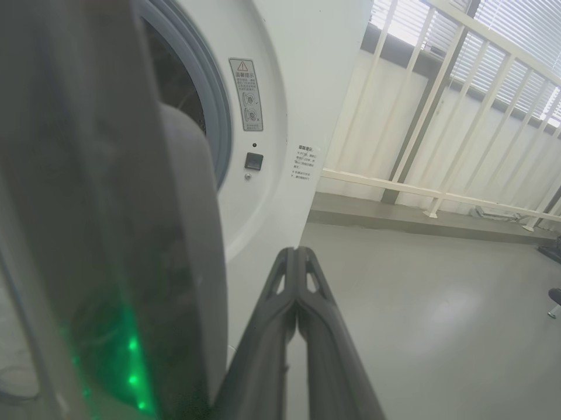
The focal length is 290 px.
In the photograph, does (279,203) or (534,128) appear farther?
(534,128)

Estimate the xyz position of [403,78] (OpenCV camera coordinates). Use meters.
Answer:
(0.530, -0.569, 1.176)

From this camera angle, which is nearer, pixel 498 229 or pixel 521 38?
pixel 521 38

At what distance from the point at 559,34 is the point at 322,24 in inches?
70.17

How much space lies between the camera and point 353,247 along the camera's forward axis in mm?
1156

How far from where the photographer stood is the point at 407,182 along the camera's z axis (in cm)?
143.9

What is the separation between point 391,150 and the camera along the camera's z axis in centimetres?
134.6

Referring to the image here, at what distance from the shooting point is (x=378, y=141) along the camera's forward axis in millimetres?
1305

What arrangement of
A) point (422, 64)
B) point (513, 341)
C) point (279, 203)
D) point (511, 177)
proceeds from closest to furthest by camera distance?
point (279, 203)
point (513, 341)
point (422, 64)
point (511, 177)

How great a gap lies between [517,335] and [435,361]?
409mm

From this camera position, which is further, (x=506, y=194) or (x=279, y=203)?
(x=506, y=194)

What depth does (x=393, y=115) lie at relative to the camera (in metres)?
1.254

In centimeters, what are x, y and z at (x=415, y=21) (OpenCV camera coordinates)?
(49.3, -69.4, 98.1)

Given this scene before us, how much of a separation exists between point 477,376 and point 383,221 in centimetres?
79.1

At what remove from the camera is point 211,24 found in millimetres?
280

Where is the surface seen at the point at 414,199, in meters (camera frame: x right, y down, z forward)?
(0.758, -0.059, 1.561)

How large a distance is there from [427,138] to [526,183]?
0.807 meters

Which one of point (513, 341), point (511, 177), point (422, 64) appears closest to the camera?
point (513, 341)

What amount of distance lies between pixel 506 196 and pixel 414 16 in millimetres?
1218

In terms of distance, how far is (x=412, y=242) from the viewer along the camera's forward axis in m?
1.327

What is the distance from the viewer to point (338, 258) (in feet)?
3.450

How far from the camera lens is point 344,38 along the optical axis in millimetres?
303

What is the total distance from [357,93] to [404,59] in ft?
0.742
